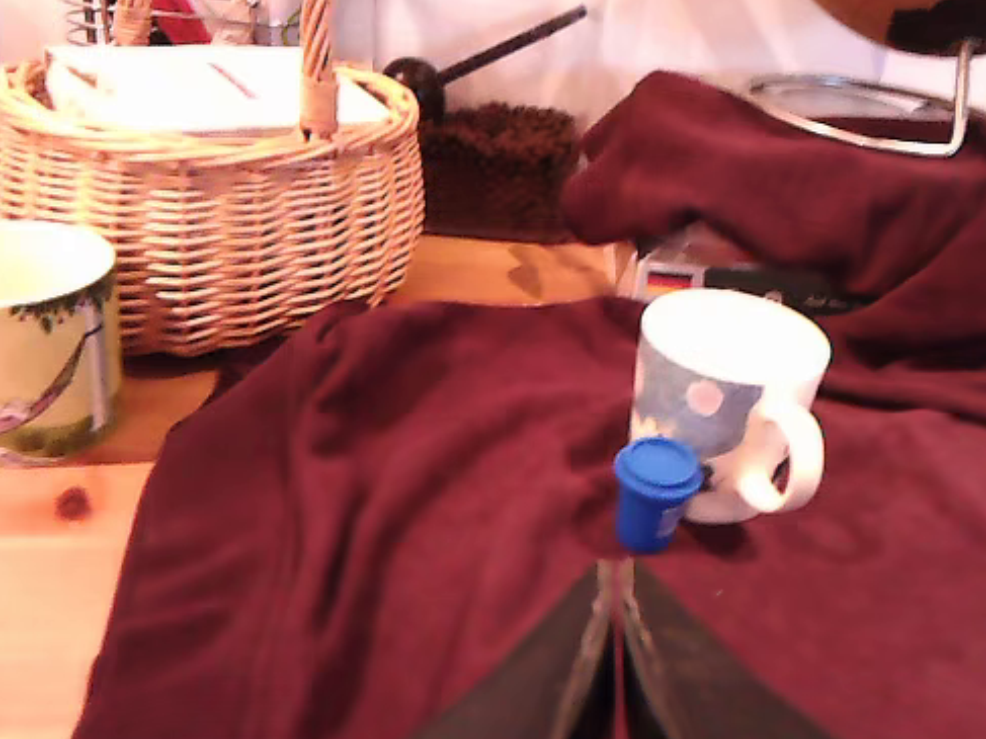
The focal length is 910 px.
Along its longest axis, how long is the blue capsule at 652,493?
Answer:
about 4.8 cm
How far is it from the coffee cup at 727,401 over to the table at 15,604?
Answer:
about 27.5 cm
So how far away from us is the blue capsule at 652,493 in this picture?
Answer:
about 36.6 cm
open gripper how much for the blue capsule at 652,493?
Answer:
about 3.2 cm
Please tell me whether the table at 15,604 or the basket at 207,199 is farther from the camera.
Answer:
the basket
